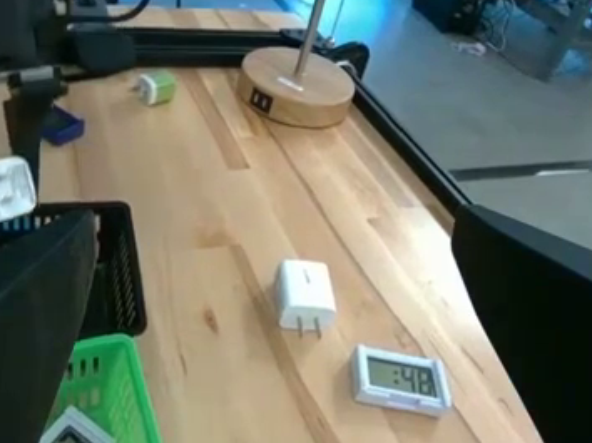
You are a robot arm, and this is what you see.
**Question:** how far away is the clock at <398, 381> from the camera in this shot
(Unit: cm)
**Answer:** The clock at <398, 381> sits about 36.3 cm away.

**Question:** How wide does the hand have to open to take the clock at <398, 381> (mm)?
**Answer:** Approximately 36 mm.

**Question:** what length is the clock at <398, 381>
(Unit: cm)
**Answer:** 6.5 cm or so.

